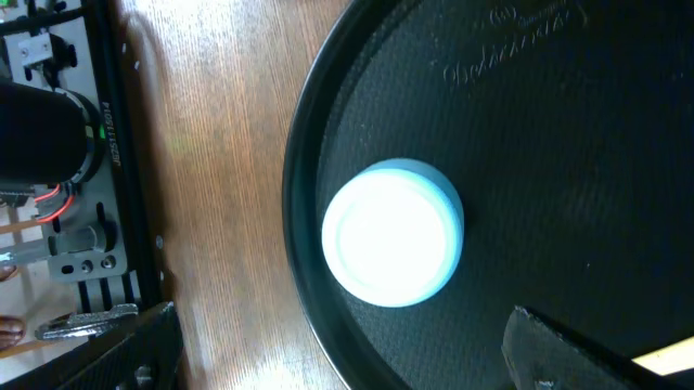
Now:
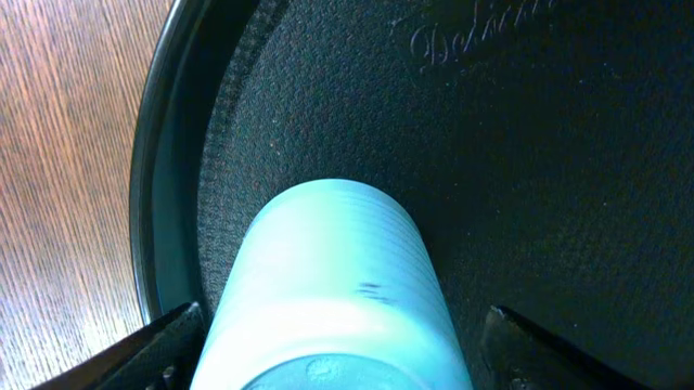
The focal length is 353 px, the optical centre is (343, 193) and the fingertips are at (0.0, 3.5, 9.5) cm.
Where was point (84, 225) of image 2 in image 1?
[251, 194]
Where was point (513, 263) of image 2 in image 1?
[529, 212]
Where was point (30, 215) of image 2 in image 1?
[225, 189]
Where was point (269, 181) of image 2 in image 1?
[359, 163]
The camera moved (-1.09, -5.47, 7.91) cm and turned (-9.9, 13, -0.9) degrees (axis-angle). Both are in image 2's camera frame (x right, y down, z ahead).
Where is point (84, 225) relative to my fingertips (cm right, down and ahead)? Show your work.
In image 1: (251, 194)
Lens distortion: small
With the camera's turn undone = (251, 194) rotated by (9.9, -13, 0.9) degrees = (156, 127)
Parallax in y = 127 − 225 = -98 px
Pixels from centre = 127 − 193 = -66 px
Depth = (focal length × move down − pixels from centre × move ahead) / parallax = (353 × (-5.47) − (-66) × 7.91) / (-98) = (-1930.91 − (-522.06)) / (-98) = -1408.85 / (-98) = 14.4 cm
Right of the camera = (x − centre x) × depth / focal length = (84 − 343) × 14.4 / 353 = -10.6 cm
Down from the camera = (y − centre y) × depth / focal length = (225 − 193) × 14.4 / 353 = 1.3 cm
Offset = (right, down, depth) − fingertips = (-10.6, 1.3, 14.4) − (0.0, 3.5, 9.5) = (-10.6, -2.2, 4.9) cm
Between the fingers? no
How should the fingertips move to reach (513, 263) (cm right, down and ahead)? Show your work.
In image 1: (529, 212)
Lens distortion: small
With the camera's turn undone = (529, 212) rotated by (9.9, -13, 0.9) degrees = (437, 154)
Parallax in y = 154 − 263 = -109 px
Pixels from centre = 154 − 193 = -39 px
Depth = (focal length × move down − pixels from centre × move ahead) / parallax = (353 × (-5.47) − (-39) × 7.91) / (-109) = (-1930.91 − (-308.49)) / (-109) = -1622.42 / (-109) = 14.9 cm
Right of the camera = (x − centre x) × depth / focal length = (513 − 343) × 14.9 / 353 = 7.2 cm
Down from the camera = (y − centre y) × depth / focal length = (263 − 193) × 14.9 / 353 = 3.0 cm
Offset = (right, down, depth) − fingertips = (7.2, 3.0, 14.9) − (0.0, 3.5, 9.5) = (7.2, -0.5, 5.4) cm
Between the fingers? no
